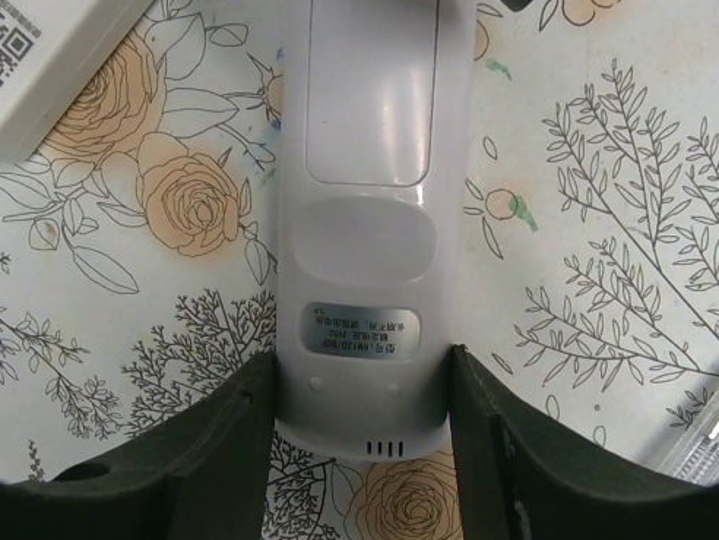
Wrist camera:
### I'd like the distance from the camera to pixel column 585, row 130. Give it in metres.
Roughly 0.147 m.

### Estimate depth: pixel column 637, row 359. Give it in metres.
Pixel column 637, row 359 sits about 0.152 m away.

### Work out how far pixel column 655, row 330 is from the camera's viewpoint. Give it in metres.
0.151 m or so.

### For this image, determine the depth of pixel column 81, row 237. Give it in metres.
Maybe 0.156 m.

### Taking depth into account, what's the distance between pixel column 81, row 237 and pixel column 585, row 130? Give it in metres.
Roughly 0.136 m in a straight line.

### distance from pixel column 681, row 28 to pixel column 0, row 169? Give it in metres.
I get 0.180 m.

